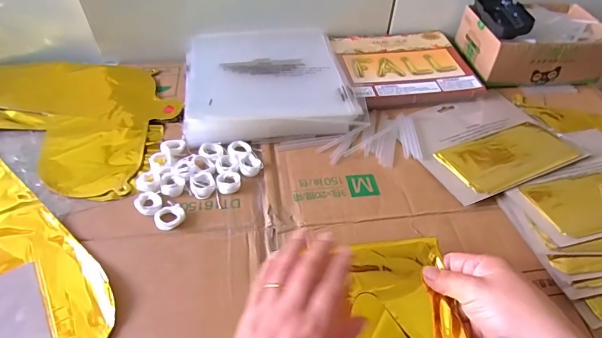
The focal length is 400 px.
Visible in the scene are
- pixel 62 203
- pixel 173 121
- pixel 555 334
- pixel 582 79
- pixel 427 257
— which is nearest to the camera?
pixel 555 334

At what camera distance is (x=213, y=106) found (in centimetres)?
50.8

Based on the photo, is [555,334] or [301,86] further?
[301,86]

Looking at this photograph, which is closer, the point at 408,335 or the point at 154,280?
the point at 408,335

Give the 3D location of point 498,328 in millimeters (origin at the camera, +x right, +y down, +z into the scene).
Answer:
(143, 115, 291)

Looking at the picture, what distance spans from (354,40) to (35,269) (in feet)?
1.741

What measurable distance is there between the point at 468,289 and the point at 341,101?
0.288 m

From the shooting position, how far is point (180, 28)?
722mm

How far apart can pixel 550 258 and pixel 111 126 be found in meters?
0.519

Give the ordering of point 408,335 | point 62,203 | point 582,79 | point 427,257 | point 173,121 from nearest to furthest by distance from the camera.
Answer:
1. point 408,335
2. point 427,257
3. point 62,203
4. point 173,121
5. point 582,79

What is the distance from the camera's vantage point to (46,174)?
45.9 centimetres

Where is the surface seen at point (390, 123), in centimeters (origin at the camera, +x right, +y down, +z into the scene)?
(11.9, -6.0, 53.1)

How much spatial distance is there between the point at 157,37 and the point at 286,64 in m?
0.259

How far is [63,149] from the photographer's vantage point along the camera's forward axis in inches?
19.21

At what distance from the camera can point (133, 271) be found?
378 millimetres

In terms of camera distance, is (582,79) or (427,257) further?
(582,79)

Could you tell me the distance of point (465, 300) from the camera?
314 mm

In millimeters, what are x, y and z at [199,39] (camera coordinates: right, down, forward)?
(-159, -204, 631)

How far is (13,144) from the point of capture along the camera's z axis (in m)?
0.494

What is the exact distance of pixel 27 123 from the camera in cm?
51.9

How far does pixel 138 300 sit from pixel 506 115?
51.3cm

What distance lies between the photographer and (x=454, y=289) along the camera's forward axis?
0.329 meters

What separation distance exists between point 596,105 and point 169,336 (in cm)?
63.3
